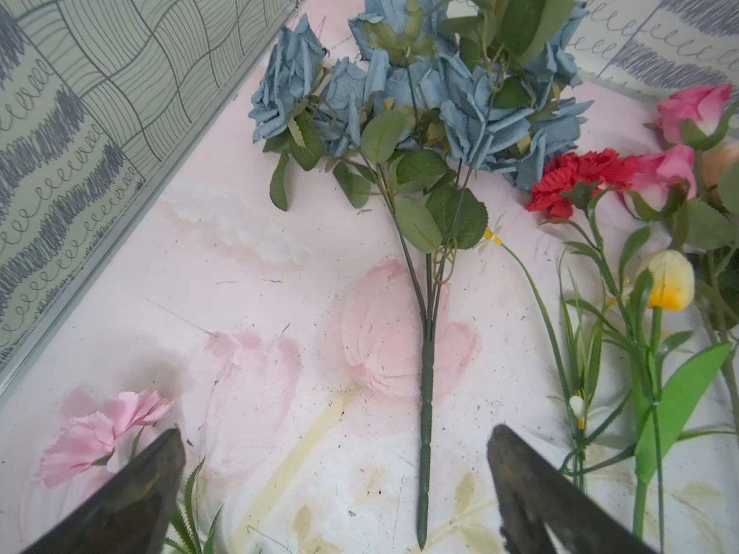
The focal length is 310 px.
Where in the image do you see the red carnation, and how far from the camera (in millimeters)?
(581,184), 271 millimeters

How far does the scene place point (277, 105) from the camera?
0.239 m

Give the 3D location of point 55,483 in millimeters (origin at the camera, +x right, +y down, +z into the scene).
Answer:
(-174, 107, 156)

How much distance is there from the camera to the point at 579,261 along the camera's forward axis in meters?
0.297

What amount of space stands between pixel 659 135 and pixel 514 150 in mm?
190

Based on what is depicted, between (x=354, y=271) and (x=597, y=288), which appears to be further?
(x=597, y=288)

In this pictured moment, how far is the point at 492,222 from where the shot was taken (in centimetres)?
29.9

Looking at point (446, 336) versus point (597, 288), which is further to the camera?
point (597, 288)

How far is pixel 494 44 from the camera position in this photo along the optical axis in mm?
253

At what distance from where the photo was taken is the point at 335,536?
0.210 m

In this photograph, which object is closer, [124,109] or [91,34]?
[91,34]

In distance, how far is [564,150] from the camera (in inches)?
11.07

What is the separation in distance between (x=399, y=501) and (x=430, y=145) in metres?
0.267

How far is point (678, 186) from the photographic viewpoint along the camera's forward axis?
280mm

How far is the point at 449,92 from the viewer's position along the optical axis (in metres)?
0.272

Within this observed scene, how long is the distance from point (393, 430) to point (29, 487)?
0.835 ft

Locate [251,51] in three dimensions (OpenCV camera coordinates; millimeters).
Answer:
(-147, -263, 366)

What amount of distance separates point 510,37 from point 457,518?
32.2 cm
